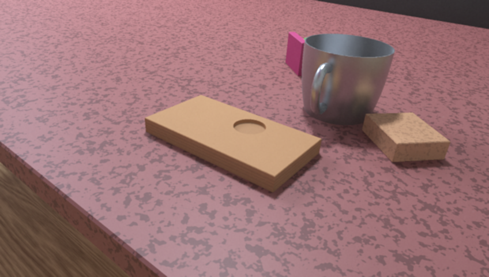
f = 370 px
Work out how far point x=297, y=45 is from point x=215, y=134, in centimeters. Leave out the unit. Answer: 26.1
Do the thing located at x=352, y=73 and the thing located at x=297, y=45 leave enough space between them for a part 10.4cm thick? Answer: No
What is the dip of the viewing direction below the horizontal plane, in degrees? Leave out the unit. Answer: 29
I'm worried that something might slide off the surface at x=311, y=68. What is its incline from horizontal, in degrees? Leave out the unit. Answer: 87
